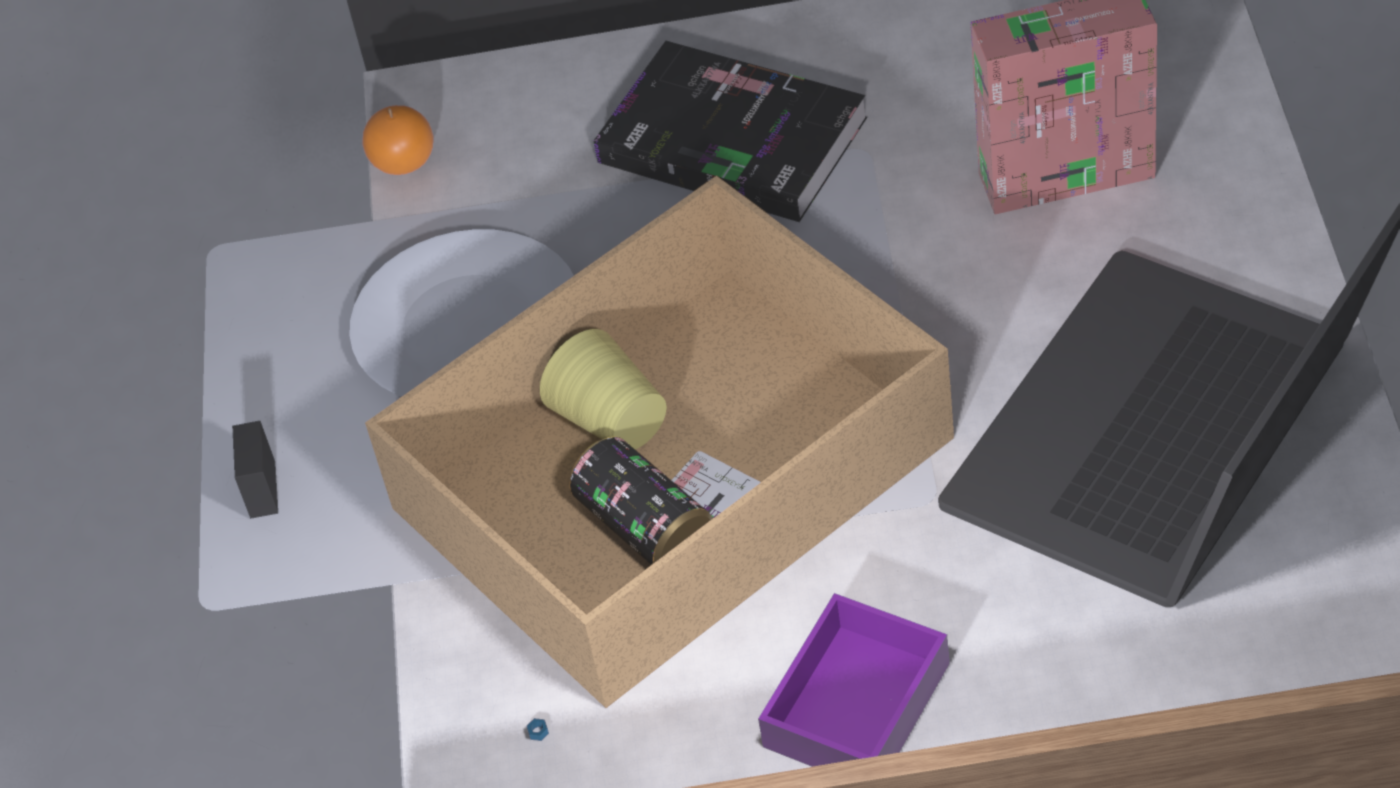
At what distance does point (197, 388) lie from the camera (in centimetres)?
385.5

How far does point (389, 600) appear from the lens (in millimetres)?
3584

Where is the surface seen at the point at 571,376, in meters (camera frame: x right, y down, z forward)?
(-0.113, -0.015, 2.486)

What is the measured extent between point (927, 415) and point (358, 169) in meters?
1.825

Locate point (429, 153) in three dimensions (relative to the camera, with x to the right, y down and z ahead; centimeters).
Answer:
(-26.4, -23.5, 276.7)

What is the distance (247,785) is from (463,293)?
3.293 feet

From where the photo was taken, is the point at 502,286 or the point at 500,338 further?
the point at 502,286

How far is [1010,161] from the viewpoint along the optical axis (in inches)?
102.74

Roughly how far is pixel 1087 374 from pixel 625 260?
42.2 cm

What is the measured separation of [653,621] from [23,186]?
6.948 ft

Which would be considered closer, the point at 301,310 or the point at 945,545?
the point at 945,545

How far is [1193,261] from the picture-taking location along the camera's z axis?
8.510 ft

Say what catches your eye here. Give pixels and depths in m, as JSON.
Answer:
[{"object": "laptop", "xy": [1150, 421], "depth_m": 2.463}, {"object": "box", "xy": [255, 469], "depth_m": 2.481}]

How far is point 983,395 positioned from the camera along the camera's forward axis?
252.0 centimetres

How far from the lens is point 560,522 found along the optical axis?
2477 mm

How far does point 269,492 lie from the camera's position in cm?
250.0

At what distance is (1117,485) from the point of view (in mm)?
2423

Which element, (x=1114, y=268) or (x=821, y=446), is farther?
(x=1114, y=268)
